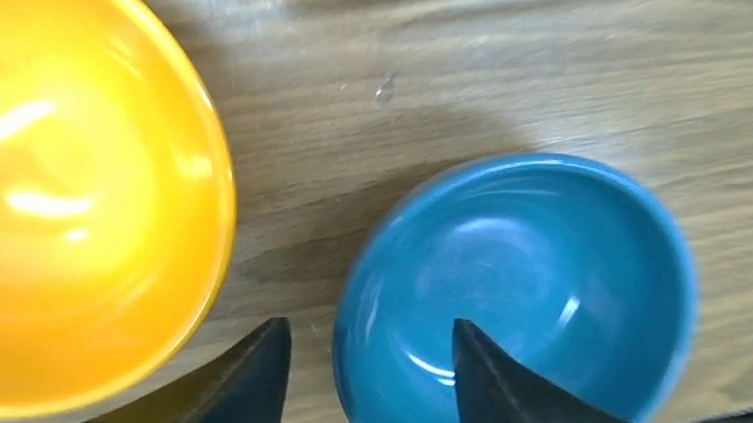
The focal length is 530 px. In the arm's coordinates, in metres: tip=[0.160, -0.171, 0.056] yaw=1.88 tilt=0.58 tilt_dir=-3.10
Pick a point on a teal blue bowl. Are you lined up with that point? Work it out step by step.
Teal blue bowl: at (550, 250)
Going straight down, the gripper lands at: (363, 311)
Error right in the picture ≈ 0.072 m
Error up in the picture ≈ 0.008 m
Picture right, in the arm's axes = (cos(yaw), sin(yaw)) = (cos(1.88), sin(1.88)) = (-0.304, 0.953)
Picture up, in the arm's axes = (-sin(yaw), cos(yaw)) = (-0.953, -0.304)
Move = error right * picture right + error up * picture up = 0.072 * (-0.304, 0.953) + 0.008 * (-0.953, -0.304) = (-0.030, 0.066) m
Goal = tip + move = (0.160, -0.171) + (-0.030, 0.066) = (0.130, -0.105) m
Distance to move = sqrt((-0.030)^2 + 0.066^2) = 0.072 m
Lined up (within 0.02 m)? 0.072 >= 0.02, so no
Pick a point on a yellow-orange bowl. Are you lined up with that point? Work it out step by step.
Yellow-orange bowl: at (95, 189)
Going straight down, the gripper lands at: (363, 311)
Error right in the picture ≈ -0.074 m
Error up in the picture ≈ 0.040 m
Picture right, in the arm's axes = (cos(yaw), sin(yaw)) = (cos(1.88), sin(1.88)) = (-0.304, 0.953)
Picture up, in the arm's axes = (-sin(yaw), cos(yaw)) = (-0.953, -0.304)
Move = error right * picture right + error up * picture up = -0.074 * (-0.304, 0.953) + 0.040 * (-0.953, -0.304) = (-0.016, -0.083) m
Goal = tip + move = (0.160, -0.171) + (-0.016, -0.083) = (0.144, -0.254) m
Distance to move = sqrt((-0.016)^2 + (-0.083)^2) = 0.085 m
Lined up (within 0.02 m)? 0.085 >= 0.02, so no
